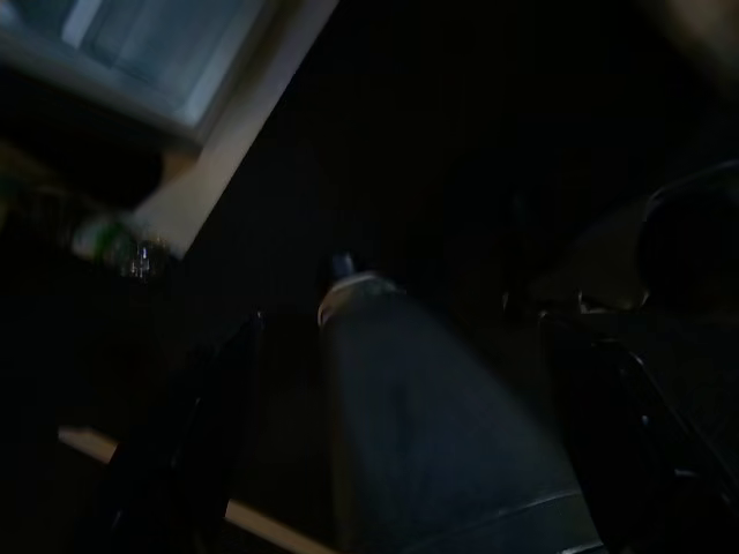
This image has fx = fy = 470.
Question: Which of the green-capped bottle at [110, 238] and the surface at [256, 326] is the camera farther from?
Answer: The green-capped bottle at [110, 238] is further.

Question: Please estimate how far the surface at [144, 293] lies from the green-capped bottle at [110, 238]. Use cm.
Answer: 8.7 cm

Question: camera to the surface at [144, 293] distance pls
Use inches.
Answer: Maybe 23.1 in.

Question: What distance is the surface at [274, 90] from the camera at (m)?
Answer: About 0.578 m.

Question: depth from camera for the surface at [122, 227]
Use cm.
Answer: Close to 54.4 cm.

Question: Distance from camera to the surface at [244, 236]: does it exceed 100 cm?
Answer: nope

